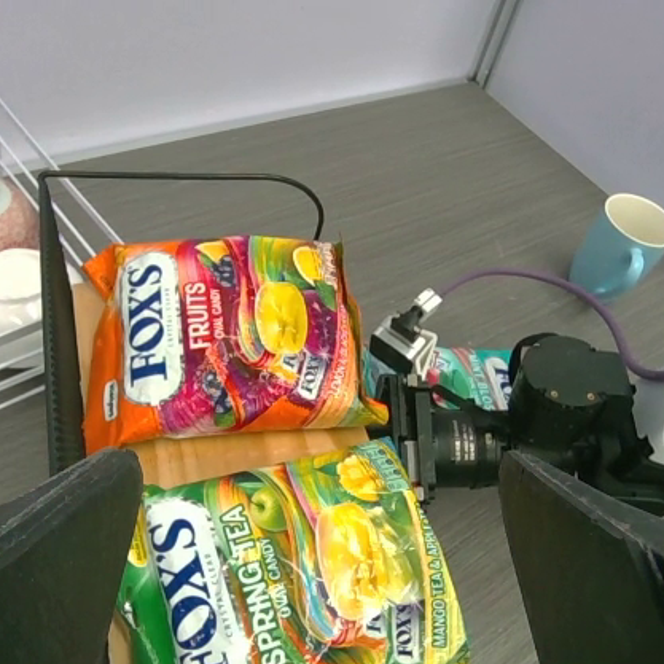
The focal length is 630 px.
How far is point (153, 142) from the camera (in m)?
0.736
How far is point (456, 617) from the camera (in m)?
0.269
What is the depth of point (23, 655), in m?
0.092
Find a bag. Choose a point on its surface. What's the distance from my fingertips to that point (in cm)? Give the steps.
Where the fingertips would meet: at (318, 462), depth ~ 14.9 cm
Bag: at (287, 596), depth ~ 26.7 cm
Ahead = object depth - fingertip depth = 26.7 - 14.9 = 11.8 cm
Right of the fingertips ~ -1.6 cm
Down from the fingertips ~ 7.2 cm
Straight-line distance = sqrt(ahead**2 + right**2 + down**2) = sqrt(11.8**2 + (-1.6)**2 + 7.2**2) = 13.9 cm
